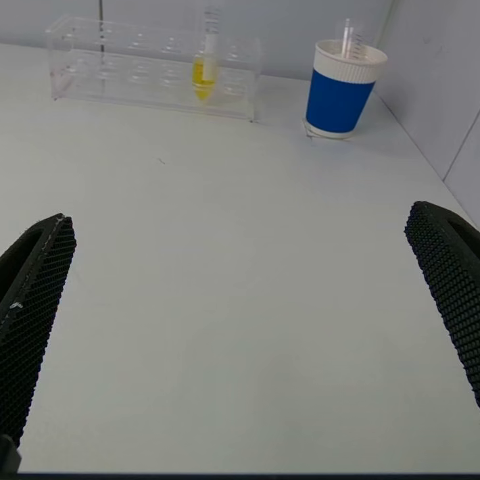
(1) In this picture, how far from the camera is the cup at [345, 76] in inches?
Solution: Around 18.0 inches
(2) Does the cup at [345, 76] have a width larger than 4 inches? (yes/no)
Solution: No
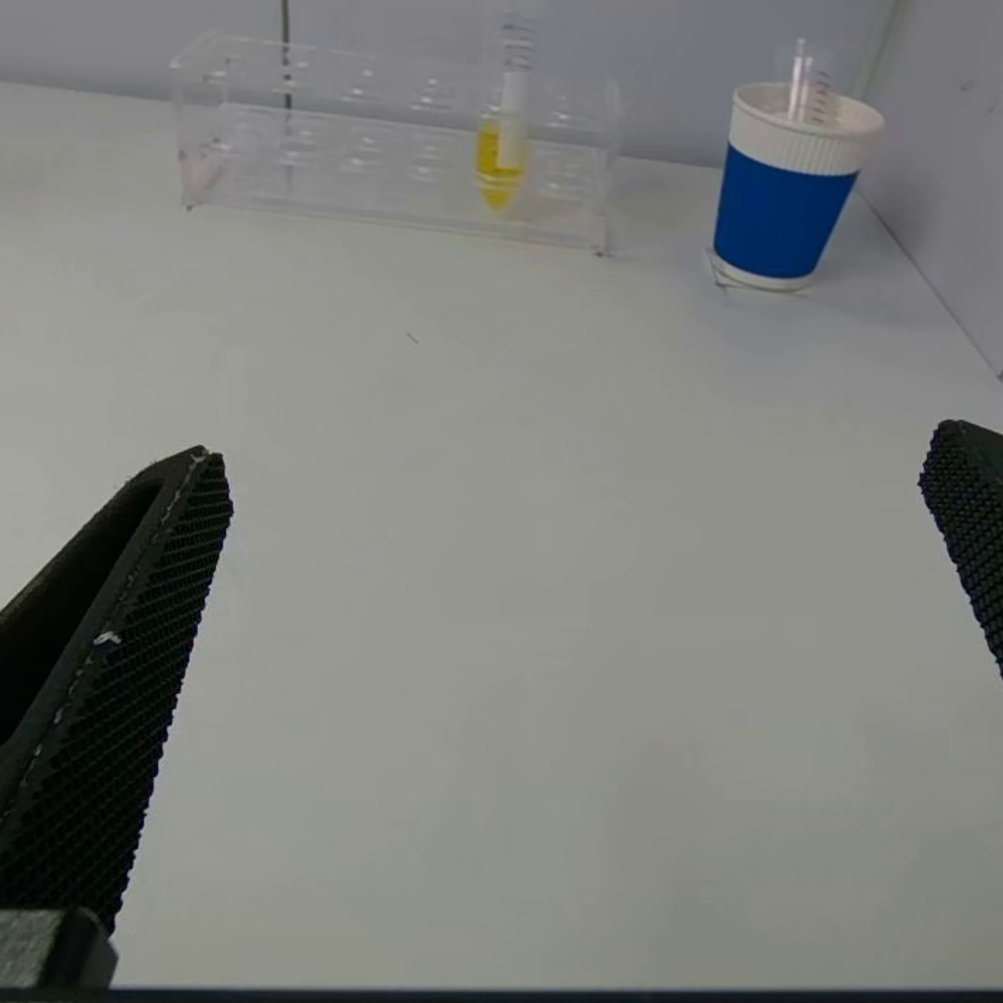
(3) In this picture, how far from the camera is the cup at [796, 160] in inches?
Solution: Around 18.0 inches
